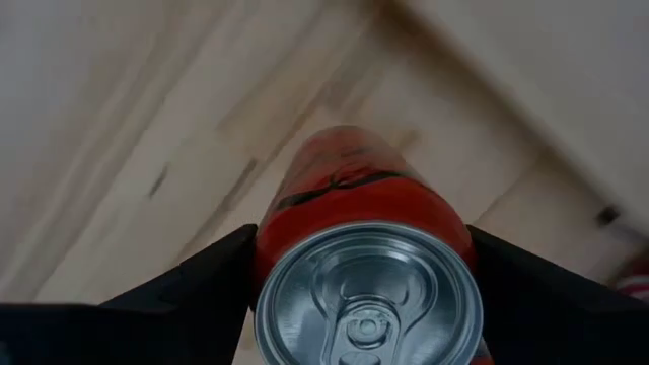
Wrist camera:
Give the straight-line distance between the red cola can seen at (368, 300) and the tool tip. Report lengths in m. 0.035m.
